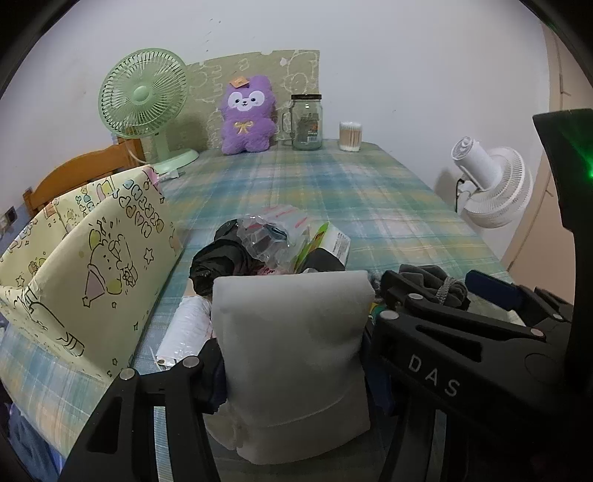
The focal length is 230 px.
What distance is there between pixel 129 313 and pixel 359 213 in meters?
0.256

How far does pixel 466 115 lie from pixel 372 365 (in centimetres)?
86.3

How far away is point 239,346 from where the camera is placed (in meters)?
0.076

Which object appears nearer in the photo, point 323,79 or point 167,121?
point 167,121

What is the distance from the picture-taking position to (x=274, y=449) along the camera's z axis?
0.079 m

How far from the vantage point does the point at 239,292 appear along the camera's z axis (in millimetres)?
80

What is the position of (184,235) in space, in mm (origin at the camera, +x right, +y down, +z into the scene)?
(-133, -28, 241)

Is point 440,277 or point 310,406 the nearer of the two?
point 310,406

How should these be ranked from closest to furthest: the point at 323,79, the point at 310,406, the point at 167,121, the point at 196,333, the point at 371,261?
1. the point at 310,406
2. the point at 196,333
3. the point at 371,261
4. the point at 167,121
5. the point at 323,79

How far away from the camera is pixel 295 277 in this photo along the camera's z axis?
0.089 meters

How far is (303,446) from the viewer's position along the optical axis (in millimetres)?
82

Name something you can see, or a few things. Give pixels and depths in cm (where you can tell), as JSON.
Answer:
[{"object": "white foam block", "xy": [293, 356], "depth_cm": 8.0}, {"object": "white plastic-wrapped roll", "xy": [185, 330], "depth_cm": 12.8}, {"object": "black crinkled bag", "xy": [219, 260], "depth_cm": 13.0}, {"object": "yellow cartoon-print box", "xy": [93, 267]}]

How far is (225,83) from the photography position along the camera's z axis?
0.459 m

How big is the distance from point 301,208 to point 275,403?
230 mm

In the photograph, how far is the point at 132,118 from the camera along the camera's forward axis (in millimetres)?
314

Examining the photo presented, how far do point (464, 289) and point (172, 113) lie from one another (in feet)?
1.897

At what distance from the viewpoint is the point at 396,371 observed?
6.6 cm

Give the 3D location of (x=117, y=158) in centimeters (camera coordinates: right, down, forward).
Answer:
(-59.1, -33.0, 50.8)
